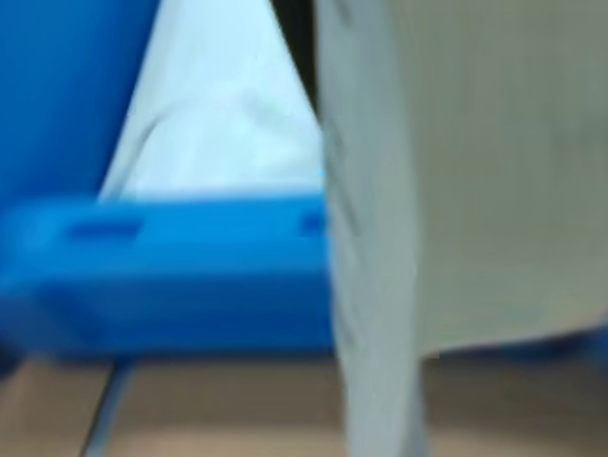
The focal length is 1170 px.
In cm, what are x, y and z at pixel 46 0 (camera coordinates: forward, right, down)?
(32.3, -7.0, -6.2)

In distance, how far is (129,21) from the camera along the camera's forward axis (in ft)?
1.199

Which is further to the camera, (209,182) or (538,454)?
(209,182)

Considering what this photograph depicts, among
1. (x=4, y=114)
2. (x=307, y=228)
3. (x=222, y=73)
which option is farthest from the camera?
(x=222, y=73)

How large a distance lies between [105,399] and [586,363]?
0.427ft

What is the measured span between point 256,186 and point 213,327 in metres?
0.046

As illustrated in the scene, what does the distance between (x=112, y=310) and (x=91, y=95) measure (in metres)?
0.076

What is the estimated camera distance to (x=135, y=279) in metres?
0.279

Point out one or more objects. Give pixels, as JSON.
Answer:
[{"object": "cotton packet", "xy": [512, 69]}]

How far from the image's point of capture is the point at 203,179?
0.331 m

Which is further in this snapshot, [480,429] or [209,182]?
[209,182]

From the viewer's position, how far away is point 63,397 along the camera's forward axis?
334 mm

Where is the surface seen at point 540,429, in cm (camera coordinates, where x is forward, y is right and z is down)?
(28.6, 5.8, 4.9)

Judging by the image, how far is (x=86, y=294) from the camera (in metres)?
0.287

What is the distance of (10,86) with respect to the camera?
0.304 meters

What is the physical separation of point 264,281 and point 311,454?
5.3 centimetres

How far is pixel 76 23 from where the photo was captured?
33.6 centimetres

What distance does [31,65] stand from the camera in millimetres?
314
